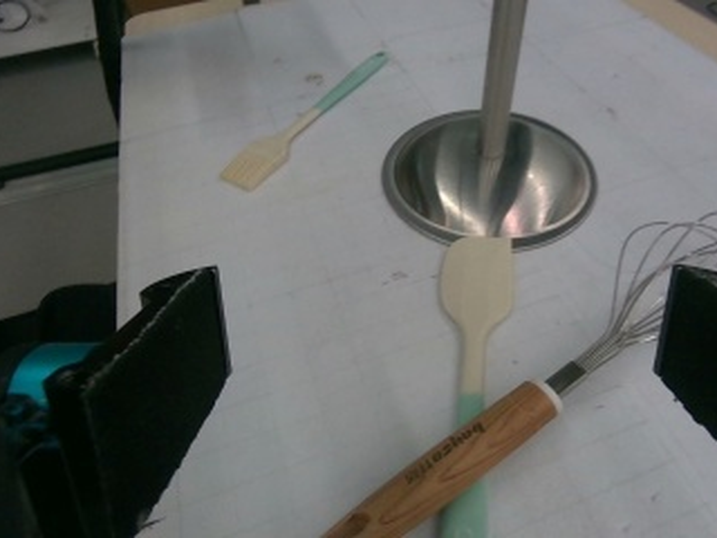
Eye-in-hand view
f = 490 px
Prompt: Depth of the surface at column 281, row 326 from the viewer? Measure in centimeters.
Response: 27.2 centimetres

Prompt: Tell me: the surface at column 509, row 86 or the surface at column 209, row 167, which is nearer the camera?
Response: the surface at column 509, row 86

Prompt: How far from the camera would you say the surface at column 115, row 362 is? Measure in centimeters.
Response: 6.3 centimetres

